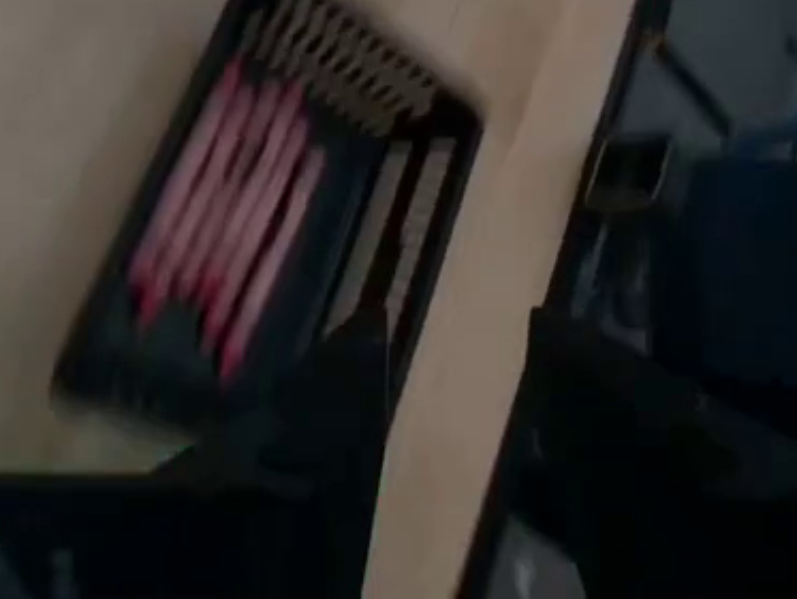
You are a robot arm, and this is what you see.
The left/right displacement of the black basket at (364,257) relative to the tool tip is 2.6 cm to the left.
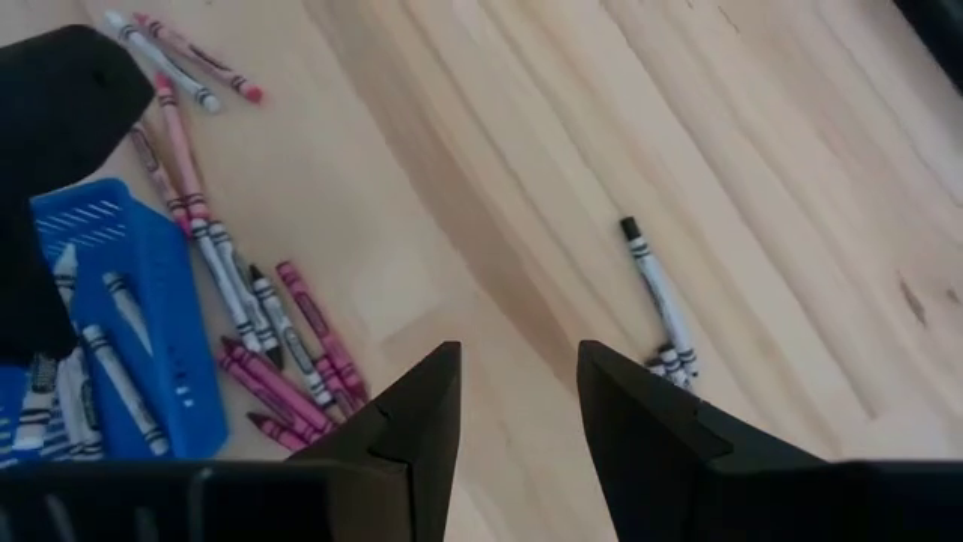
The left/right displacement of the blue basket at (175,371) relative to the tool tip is 15.3 cm to the left.
